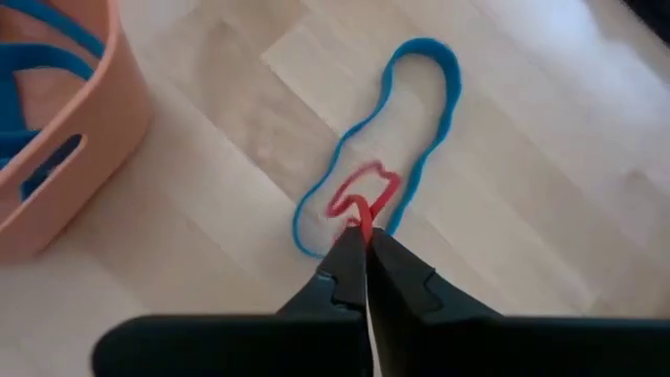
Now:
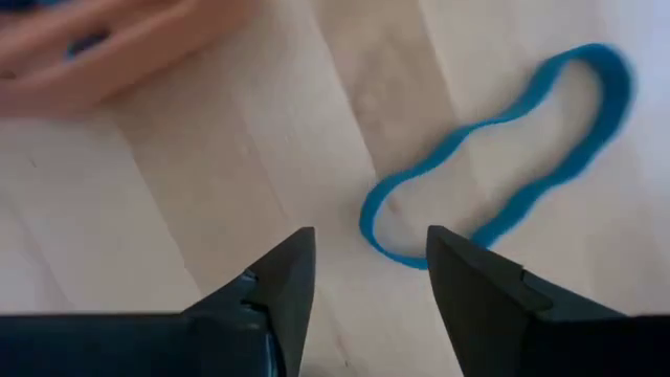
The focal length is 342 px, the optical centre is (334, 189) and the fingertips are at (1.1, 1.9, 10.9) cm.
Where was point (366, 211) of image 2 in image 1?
[295, 231]
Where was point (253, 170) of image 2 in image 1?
[196, 237]
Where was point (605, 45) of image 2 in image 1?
[418, 37]
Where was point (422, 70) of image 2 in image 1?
[295, 113]
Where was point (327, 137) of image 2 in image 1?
[243, 190]
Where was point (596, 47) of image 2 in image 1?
[411, 41]
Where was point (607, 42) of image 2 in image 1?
[419, 34]
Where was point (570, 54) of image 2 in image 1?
[396, 54]
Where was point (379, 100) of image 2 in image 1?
[270, 147]
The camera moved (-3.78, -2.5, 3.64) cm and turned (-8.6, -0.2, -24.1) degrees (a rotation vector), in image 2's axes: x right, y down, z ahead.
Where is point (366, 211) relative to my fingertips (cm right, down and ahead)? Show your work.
Match in image 1: (295, 231)
Lens distortion: small
Without the rotation = (295, 231) rotated by (8.6, 0.2, 24.1) degrees = (293, 162)
Parallax in x = 293 - 366 = -73 px
Pixels from centre = 293 - 334 = -41 px
Depth = (focal length · move right - pixels from centre · move ahead) / parallax = (342 · (-3.78) - (-41) · 3.64) / (-73) = (-1292.76 - (-149.24)) / (-73) = -1143.52 / (-73) = 15.7 cm
Right of the camera = (x - centre x) · depth / focal length = (366 - 334) · 15.7 / 342 = 1.5 cm
Down from the camera = (y - centre y) · depth / focal length = (211 - 189) · 15.7 / 342 = 1.0 cm
Offset = (right, down, depth) - fingertips = (1.5, 1.0, 15.7) - (1.1, 1.9, 10.9) = (0.4, -0.9, 4.8) cm
Between the fingers? no
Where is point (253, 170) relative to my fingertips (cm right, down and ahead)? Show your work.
Match in image 1: (196, 237)
Lens distortion: small
Without the rotation = (196, 237) rotated by (8.6, 0.2, 24.1) degrees = (200, 127)
Parallax in x = 200 - 253 = -53 px
Pixels from centre = 200 - 334 = -134 px
Depth = (focal length · move right - pixels from centre · move ahead) / parallax = (342 · (-3.78) - (-134) · 3.64) / (-53) = (-1292.76 - (-487.76)) / (-53) = -805 / (-53) = 15.2 cm
Right of the camera = (x - centre x) · depth / focal length = (253 - 334) · 15.2 / 342 = -3.6 cm
Down from the camera = (y - centre y) · depth / focal length = (170 - 189) · 15.2 / 342 = -0.8 cm
Offset = (right, down, depth) - fingertips = (-3.6, -0.8, 15.2) - (1.1, 1.9, 10.9) = (-4.7, -2.7, 4.3) cm
Between the fingers? no
